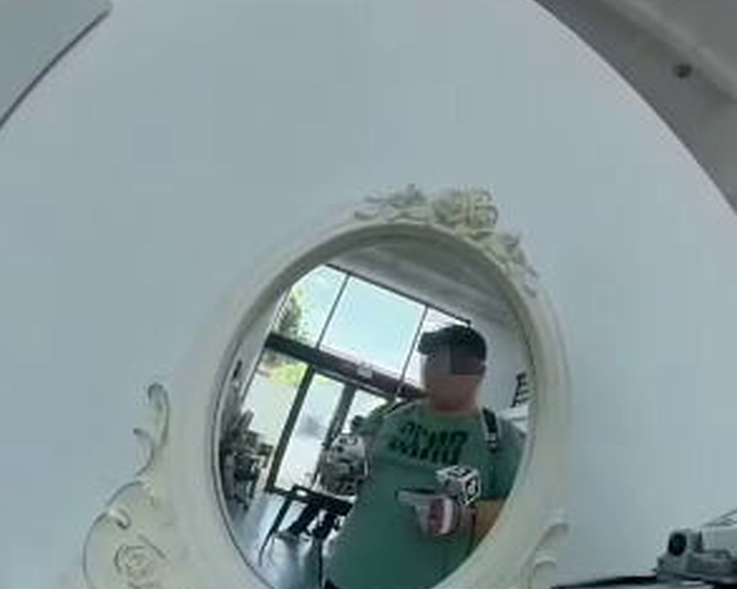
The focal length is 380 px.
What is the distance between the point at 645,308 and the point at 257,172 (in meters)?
0.72

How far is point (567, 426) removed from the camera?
49.5 cm

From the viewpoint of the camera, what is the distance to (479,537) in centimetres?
44.4

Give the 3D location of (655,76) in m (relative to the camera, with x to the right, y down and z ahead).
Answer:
(3.088, -2.788, 3.590)

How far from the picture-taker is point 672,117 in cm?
365.0

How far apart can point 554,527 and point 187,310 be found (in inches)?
23.45

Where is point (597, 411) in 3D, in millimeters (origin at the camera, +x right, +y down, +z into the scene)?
(371, 178, 522)

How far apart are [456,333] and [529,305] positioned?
0.12 meters

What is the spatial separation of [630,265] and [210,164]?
29.79 inches

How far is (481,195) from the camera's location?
1.935 ft

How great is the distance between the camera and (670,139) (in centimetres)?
85.4

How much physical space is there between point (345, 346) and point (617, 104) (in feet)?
2.99

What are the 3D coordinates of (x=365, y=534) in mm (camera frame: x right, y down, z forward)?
(-16, 330, 462)

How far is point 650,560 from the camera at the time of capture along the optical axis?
435 millimetres

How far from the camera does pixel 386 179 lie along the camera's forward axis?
2.002 ft

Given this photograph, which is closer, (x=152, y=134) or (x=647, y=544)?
(x=647, y=544)

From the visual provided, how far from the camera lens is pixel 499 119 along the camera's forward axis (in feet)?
2.34

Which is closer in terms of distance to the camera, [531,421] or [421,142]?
[531,421]

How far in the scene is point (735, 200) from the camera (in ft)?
11.32

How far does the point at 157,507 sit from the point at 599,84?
49.34 inches

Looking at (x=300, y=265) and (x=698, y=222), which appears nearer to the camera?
(x=300, y=265)
